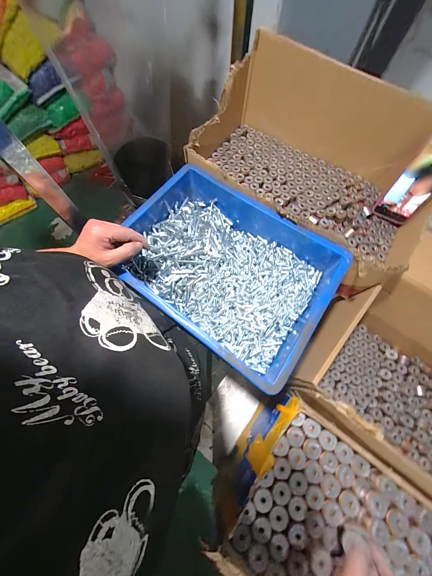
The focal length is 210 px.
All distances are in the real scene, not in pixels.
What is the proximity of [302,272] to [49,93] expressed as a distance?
1.756 meters

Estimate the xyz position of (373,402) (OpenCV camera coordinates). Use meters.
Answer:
(0.428, 0.311, 0.563)

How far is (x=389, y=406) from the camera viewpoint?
541 mm

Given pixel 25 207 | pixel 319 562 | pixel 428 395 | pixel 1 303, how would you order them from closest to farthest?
pixel 1 303
pixel 319 562
pixel 428 395
pixel 25 207

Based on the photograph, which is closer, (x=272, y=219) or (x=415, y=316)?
(x=272, y=219)

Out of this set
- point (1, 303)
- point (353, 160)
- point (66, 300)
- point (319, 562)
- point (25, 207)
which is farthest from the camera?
point (25, 207)

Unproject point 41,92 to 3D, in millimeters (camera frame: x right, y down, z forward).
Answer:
(-1017, -1133, 1201)

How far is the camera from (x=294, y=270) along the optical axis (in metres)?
0.450

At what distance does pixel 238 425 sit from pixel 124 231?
585 millimetres

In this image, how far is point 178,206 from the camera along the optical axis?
0.500 m

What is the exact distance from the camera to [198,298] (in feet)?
1.413

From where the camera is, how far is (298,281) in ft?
1.406

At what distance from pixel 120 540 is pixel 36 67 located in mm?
1894

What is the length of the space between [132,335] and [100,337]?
0.030 metres

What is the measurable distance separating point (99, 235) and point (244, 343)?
305 millimetres

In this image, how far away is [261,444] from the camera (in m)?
0.429

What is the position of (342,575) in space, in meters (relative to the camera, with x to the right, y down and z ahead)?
(0.178, 0.402, 0.289)

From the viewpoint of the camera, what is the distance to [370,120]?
1.917 ft

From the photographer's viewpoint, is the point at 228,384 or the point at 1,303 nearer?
the point at 1,303

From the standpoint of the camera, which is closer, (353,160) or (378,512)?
(378,512)

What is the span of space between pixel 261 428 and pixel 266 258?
390mm

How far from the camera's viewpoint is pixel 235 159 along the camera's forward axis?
1.757ft

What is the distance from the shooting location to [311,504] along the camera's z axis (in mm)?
383
